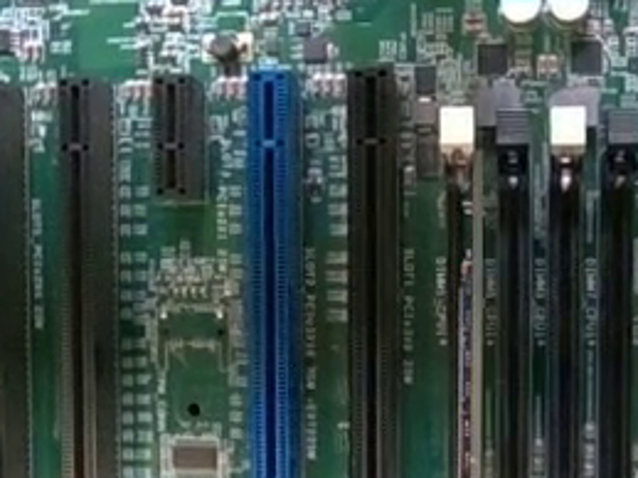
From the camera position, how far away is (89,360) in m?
0.21

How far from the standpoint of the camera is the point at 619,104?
0.19m

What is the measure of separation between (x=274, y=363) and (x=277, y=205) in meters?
0.03

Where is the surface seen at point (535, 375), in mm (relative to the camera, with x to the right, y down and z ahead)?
(44, 28, 194)

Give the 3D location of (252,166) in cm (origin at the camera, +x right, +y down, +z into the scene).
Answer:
(-1.3, -1.5, 20.0)

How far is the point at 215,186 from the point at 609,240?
0.272ft

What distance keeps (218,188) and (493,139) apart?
0.194 ft

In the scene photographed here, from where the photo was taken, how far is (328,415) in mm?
203

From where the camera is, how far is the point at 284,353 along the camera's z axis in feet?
0.66

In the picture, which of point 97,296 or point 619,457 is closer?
point 619,457

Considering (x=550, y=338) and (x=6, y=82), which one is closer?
(x=550, y=338)

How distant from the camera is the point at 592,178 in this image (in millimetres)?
191

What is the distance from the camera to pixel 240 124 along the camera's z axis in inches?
8.23

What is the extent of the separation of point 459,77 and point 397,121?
0.02 metres

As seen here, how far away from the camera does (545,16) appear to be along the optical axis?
0.630 ft

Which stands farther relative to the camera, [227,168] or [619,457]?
[227,168]

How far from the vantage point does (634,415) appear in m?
0.19

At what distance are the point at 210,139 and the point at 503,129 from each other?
65 mm

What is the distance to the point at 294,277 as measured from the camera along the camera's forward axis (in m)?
0.20

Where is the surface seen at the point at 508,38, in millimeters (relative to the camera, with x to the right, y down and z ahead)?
(39, -41, 198)

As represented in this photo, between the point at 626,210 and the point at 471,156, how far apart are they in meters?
0.03
